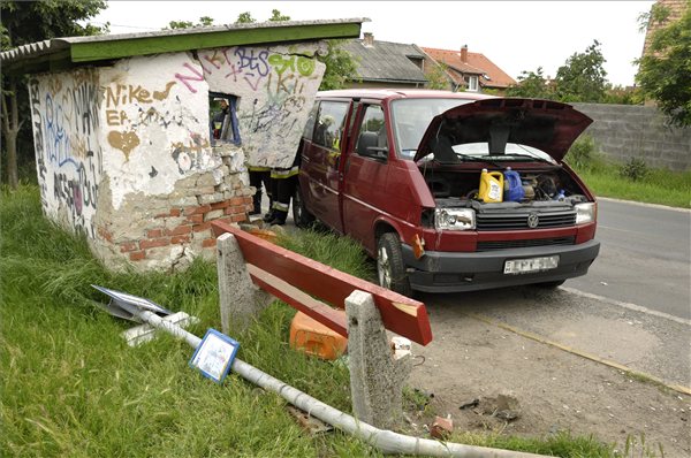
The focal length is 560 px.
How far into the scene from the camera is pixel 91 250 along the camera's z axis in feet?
17.4

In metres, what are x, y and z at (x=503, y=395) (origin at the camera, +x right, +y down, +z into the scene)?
(0.97, 1.02, 3.44)

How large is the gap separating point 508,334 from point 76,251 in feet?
13.2

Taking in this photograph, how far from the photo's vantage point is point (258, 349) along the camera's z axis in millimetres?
3590

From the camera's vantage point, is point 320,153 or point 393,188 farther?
point 320,153

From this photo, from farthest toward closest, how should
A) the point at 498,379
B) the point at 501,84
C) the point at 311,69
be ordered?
1. the point at 501,84
2. the point at 311,69
3. the point at 498,379

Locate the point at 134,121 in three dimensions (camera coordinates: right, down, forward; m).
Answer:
(-1.81, -0.92, 4.79)

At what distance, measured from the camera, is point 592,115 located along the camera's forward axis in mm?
16297

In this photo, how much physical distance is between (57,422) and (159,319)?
3.83 ft

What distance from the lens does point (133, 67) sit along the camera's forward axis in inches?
187

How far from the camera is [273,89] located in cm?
604

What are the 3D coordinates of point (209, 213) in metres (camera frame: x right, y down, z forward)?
(-1.32, -0.15, 5.38)

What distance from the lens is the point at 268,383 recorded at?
3135 mm

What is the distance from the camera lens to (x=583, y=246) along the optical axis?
5078 mm

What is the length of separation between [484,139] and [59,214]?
4582 millimetres

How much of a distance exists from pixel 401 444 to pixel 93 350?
6.99ft

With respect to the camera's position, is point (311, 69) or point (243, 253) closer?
point (243, 253)

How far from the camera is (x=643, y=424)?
10.8 feet

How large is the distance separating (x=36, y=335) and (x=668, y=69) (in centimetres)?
1384

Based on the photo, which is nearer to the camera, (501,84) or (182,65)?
(182,65)

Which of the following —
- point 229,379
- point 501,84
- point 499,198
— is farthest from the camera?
point 501,84

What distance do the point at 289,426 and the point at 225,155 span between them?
3.29 metres

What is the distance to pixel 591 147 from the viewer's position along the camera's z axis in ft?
51.4
